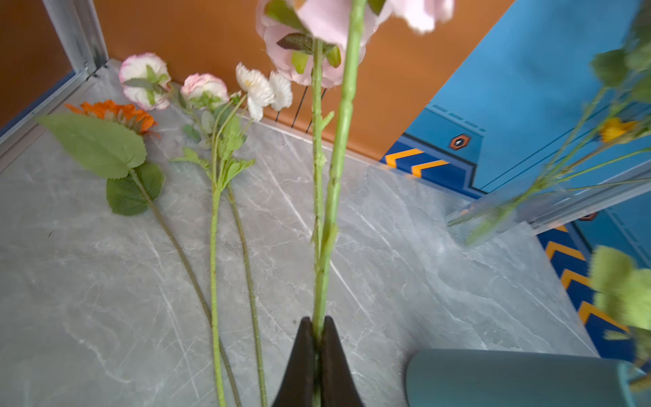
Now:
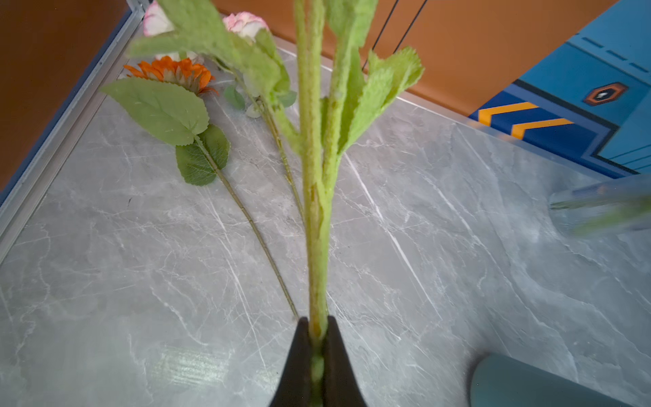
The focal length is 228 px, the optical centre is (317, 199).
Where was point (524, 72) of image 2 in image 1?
[407, 127]
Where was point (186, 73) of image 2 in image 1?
[128, 115]
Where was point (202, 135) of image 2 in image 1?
[138, 169]
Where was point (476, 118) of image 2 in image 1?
[385, 162]
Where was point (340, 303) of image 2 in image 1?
[279, 319]
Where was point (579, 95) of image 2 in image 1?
[445, 143]
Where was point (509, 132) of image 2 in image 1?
[410, 172]
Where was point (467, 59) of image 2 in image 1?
[368, 118]
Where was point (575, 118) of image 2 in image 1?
[448, 159]
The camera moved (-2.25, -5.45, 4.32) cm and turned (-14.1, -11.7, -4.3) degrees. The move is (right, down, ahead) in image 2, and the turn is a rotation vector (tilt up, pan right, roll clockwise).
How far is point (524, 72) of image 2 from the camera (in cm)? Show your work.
In image 1: (407, 127)
Lens distortion: small, but non-square pixels can throw off triangulation
Depth by eye ≈ 36.8 cm
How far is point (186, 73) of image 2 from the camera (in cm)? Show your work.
In image 1: (128, 115)
Lens distortion: small, but non-square pixels can throw off triangulation
Depth by eye ≈ 25.6 cm
